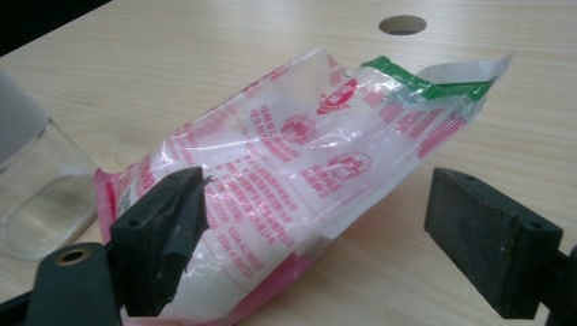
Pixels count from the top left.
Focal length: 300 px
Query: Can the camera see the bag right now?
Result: yes
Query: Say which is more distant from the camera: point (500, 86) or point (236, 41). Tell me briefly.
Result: It's point (236, 41).
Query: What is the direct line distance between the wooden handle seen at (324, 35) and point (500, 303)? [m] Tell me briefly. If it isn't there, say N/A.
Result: N/A
